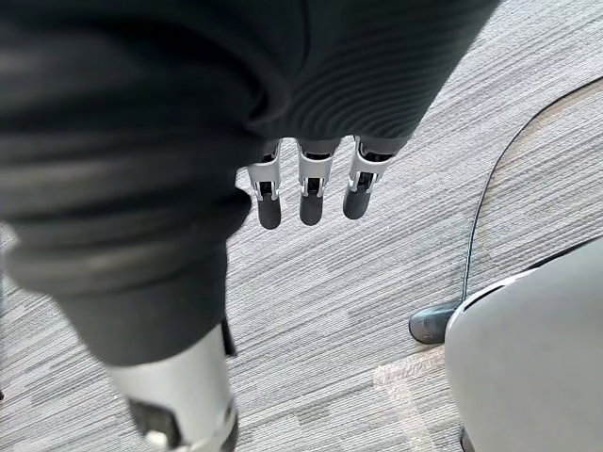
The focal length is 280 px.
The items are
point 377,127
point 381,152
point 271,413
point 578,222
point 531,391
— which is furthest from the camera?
point 271,413

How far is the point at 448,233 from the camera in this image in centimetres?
52.5

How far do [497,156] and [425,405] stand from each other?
0.464 m

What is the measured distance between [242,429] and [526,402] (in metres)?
0.599

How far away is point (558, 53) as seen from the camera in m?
0.507

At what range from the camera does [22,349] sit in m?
0.929

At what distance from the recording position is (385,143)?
0.099m

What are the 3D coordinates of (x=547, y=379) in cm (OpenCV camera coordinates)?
(13.1, 7.3, 14.3)

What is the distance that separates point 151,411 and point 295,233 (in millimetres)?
576

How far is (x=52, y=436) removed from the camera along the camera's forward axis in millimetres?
807

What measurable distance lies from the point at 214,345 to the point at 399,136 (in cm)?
8.4

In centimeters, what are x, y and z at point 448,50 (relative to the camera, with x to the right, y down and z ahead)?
(3.2, -3.9, 5.8)

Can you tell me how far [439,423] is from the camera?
48.1cm

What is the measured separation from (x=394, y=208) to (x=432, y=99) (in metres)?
0.514

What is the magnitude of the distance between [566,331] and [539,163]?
1.628 ft

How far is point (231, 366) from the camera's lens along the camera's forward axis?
2.086ft

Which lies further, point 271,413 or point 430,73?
point 271,413

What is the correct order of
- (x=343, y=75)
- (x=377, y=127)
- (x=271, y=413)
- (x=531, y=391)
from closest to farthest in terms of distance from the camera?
(x=343, y=75)
(x=377, y=127)
(x=531, y=391)
(x=271, y=413)

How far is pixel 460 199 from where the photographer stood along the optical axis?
1.727 feet

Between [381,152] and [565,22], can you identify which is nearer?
[381,152]

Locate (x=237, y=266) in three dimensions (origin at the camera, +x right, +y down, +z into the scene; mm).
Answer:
(-131, 69, 674)

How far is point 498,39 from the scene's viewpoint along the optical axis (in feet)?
1.795
